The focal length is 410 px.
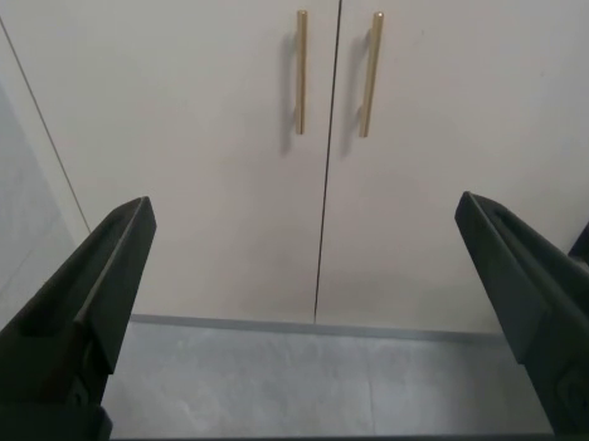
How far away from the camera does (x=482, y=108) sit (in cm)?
52.0

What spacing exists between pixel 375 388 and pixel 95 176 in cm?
66.7

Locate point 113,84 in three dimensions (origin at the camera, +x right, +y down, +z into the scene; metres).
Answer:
(-0.222, -0.167, 0.494)

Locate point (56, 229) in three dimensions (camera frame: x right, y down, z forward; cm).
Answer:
(-37.4, 1.4, 62.5)

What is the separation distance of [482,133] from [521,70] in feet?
0.281

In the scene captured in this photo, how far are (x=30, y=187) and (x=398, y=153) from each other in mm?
517

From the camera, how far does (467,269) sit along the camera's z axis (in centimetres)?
71.6

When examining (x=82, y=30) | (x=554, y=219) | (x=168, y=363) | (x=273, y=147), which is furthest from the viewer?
(x=168, y=363)

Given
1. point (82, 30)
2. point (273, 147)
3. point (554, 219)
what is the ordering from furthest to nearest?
point (554, 219) → point (273, 147) → point (82, 30)

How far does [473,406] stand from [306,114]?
68.4 cm

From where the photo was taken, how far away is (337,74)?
0.492 metres

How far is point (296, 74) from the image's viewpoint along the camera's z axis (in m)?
0.490

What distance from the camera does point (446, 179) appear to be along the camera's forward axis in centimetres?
59.3

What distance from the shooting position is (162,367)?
83.7 cm

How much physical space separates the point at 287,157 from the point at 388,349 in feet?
1.796

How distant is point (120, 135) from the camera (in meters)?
0.540

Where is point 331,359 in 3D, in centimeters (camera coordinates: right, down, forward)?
(8.0, 30.1, 88.3)

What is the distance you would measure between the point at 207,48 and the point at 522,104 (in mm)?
389

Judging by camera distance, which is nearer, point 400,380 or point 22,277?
point 22,277

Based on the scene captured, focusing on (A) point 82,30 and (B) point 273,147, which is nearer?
(A) point 82,30

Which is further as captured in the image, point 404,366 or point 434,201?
point 404,366

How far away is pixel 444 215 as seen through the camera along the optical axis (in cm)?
63.6

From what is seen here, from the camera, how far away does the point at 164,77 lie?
1.603ft
